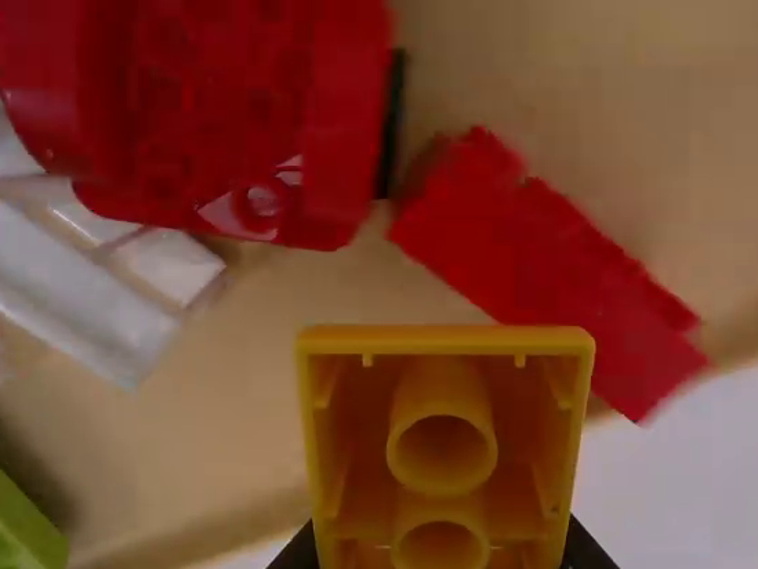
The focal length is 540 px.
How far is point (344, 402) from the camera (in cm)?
7.8
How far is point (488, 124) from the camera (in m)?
0.110
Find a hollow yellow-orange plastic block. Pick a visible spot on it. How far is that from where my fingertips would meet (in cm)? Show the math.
Where the fingertips would meet: at (439, 532), depth ≈ 9.5 cm
Hollow yellow-orange plastic block: at (442, 428), depth ≈ 7.8 cm
Forward = object depth − fingertip depth = 7.8 − 9.5 = -1.7 cm
Right of the fingertips ≈ 0.0 cm
Down from the fingertips ≈ -2.1 cm
Total distance = √(forward² + right² + down²) = √((-1.7)² + 0.0² + (-2.1)²) = 2.7 cm
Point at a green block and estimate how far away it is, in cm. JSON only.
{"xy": [25, 548], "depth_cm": 13.0}
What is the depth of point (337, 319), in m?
0.126
